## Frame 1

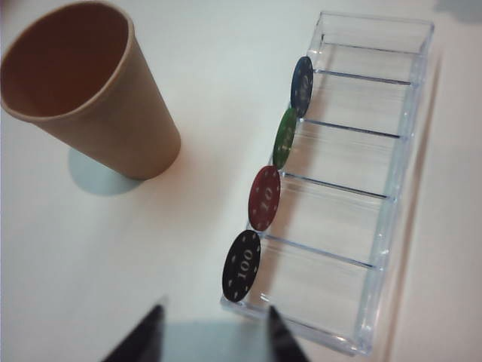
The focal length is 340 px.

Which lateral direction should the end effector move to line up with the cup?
left
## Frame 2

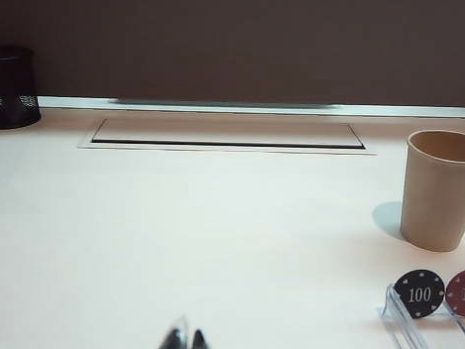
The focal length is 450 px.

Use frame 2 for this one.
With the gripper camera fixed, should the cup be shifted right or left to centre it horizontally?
left
